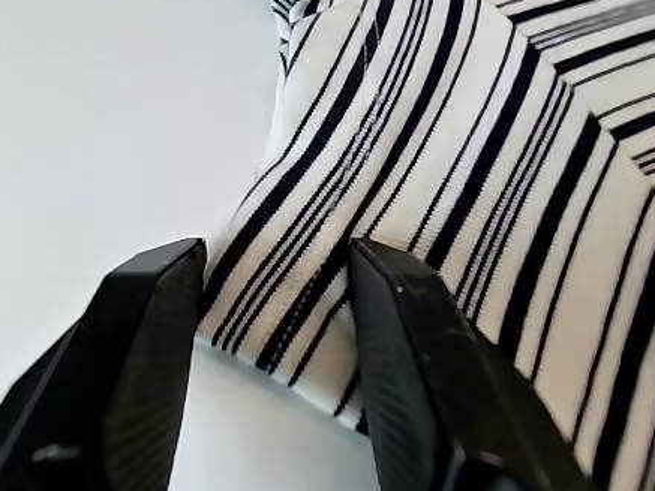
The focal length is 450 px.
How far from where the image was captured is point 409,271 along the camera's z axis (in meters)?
0.075

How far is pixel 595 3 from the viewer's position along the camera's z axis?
0.413 ft

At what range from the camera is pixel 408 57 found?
0.387 ft

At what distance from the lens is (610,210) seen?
0.350 feet

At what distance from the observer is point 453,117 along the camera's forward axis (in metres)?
0.113

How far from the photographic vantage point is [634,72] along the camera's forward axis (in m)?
0.119

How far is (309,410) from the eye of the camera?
0.095 metres

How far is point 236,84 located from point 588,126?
8.8cm

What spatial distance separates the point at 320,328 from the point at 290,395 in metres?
0.015

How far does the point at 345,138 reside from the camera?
109 millimetres

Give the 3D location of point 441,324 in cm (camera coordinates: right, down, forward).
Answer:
(1.6, 1.1, 6.5)

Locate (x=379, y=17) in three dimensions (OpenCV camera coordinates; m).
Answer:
(0.014, -0.061, 0.121)

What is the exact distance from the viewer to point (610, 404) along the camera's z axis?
9.2 cm

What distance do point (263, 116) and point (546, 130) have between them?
6.9cm

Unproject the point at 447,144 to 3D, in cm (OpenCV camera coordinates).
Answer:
(2.9, -2.4, 11.1)

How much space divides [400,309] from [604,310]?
5.7 centimetres

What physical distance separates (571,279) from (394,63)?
0.066 m

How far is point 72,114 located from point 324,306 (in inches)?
3.43
